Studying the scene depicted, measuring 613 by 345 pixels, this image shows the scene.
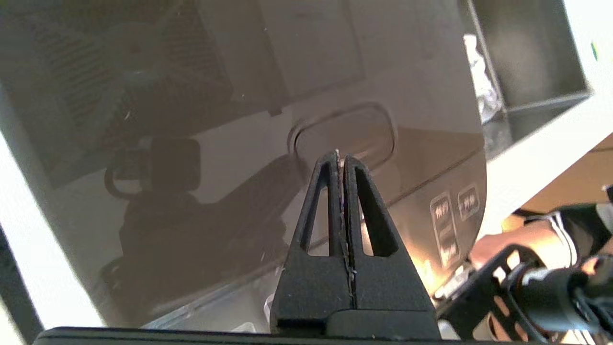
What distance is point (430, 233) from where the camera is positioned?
183 mm

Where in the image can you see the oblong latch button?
(342, 137)

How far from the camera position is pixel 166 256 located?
5.39 inches

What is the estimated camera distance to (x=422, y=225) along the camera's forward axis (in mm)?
181
